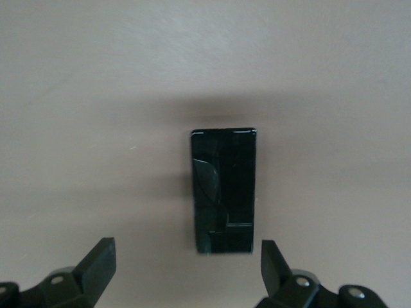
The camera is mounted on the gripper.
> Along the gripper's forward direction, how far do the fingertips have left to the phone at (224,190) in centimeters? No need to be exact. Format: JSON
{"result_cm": 12}
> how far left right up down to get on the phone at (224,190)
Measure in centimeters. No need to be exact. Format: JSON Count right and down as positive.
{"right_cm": 3, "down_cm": -1}
